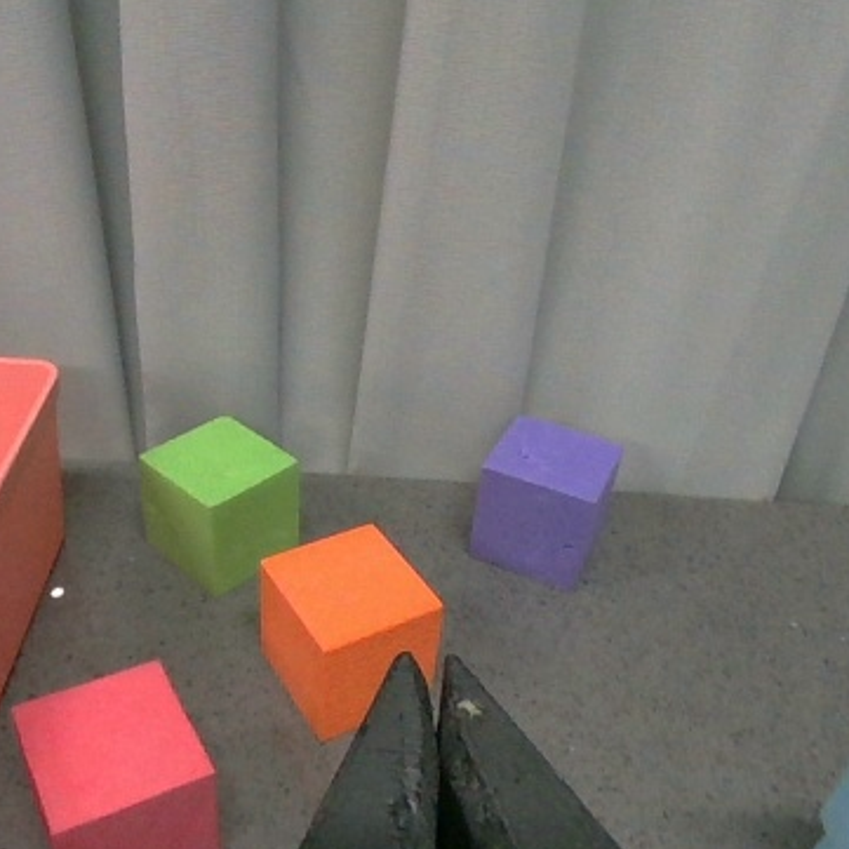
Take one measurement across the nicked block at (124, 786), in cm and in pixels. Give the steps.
True span ≈ 5.8 cm
Opposite edges: (42, 813), (210, 760)
Apparent span = sqrt((210 - 42)^2 + (813 - 760)^2) = 176 px
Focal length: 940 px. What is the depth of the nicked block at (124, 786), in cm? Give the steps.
Depth = focal length * true span / apparent span = 940 * 5.8 / 176 = 31.0 cm
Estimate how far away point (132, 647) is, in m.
0.460
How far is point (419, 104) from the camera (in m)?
0.433
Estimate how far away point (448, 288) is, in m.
0.495
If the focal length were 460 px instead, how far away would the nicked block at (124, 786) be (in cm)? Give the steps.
Depth = focal length * true span / apparent span = 460 * 5.8 / 176 = 15.2 cm
